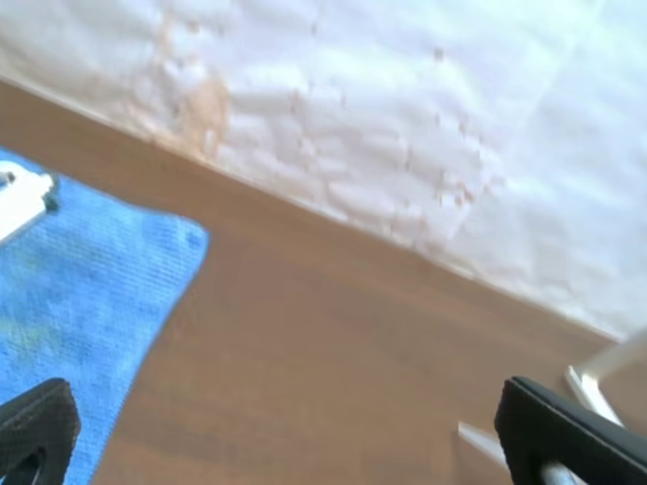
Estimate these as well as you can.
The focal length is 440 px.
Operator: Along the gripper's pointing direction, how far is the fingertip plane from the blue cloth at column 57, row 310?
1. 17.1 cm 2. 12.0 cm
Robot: 1
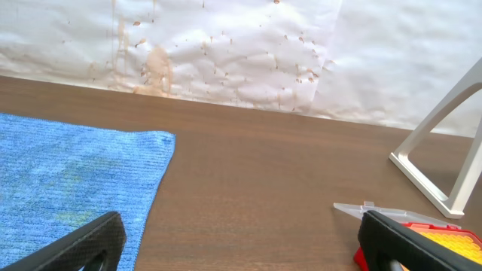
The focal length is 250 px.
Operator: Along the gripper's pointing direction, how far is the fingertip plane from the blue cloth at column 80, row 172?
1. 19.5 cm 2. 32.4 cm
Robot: 1
